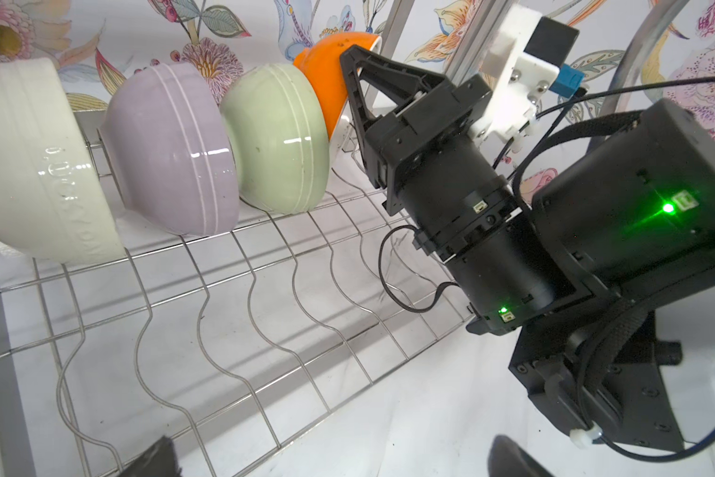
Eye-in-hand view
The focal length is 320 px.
right or left: gripper position relative to the orange bowl @ (315, 62) in the photo?
a) right
b) left
Answer: a
what sideways direction should the small bowl @ (161, 130) move in to be centred in the image horizontally?
a) left
b) right
Answer: b
As seen in the picture, which way should the gripper move horizontally to make room between itself and the pale green bowl @ (271, 112)?
a) left
b) right
Answer: b
